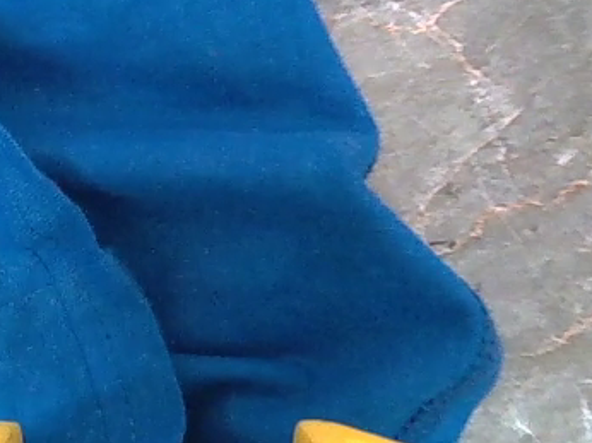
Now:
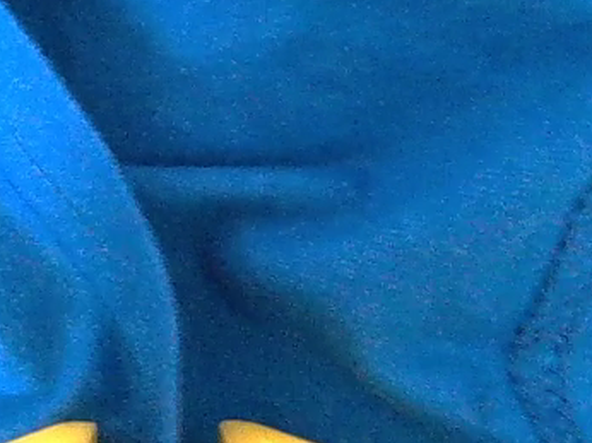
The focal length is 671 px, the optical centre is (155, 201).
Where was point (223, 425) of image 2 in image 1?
on the gripper
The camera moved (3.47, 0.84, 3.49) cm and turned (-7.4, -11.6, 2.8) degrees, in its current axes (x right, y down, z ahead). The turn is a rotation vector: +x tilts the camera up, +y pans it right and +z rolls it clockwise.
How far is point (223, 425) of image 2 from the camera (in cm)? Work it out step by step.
In image 1: it moves with the camera, so can't triangulate
Depth ≈ 8.7 cm
